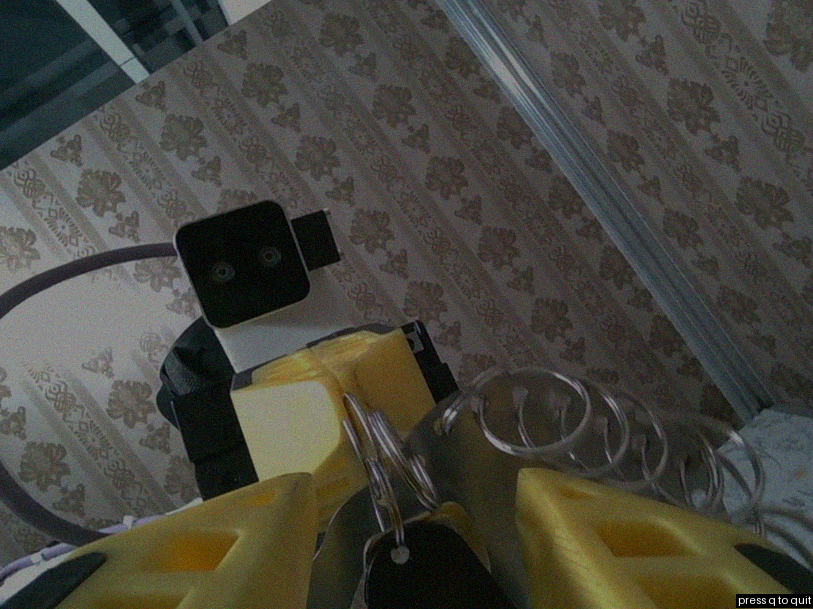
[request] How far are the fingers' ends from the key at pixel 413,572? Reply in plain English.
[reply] Estimated at 0.015m.
